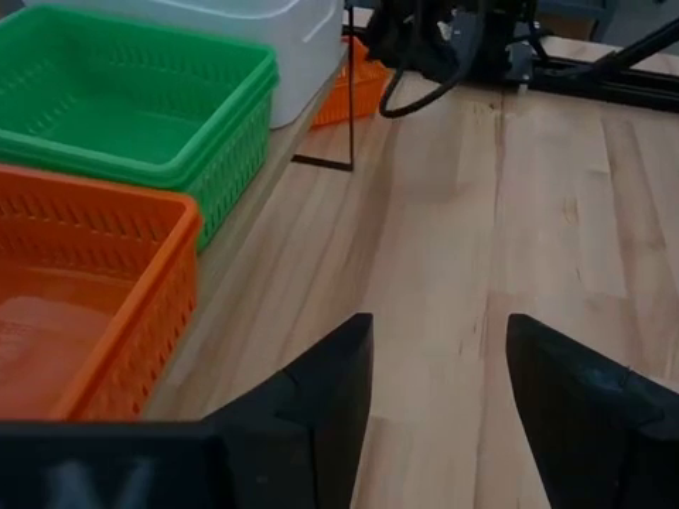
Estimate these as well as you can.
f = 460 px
Lining up the fingers on the green basket at (x=99, y=96) means moving them 0.218 m left and 0.054 m up.
The axial distance from the jaws to the green basket at (x=99, y=96) is 0.228 m.
In the gripper's forward direction, the gap from the tips to the orange basket at (x=74, y=246) measures 0.111 m.
